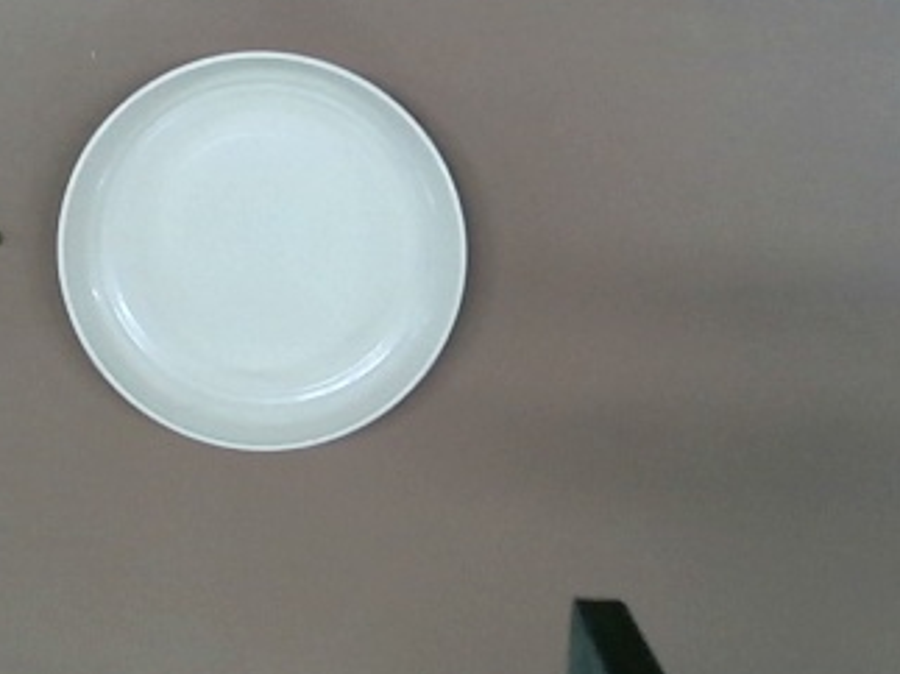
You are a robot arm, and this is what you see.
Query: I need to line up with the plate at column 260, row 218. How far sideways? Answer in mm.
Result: Approximately 22 mm left.
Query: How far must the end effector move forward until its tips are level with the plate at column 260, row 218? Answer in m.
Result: Approximately 0.384 m.
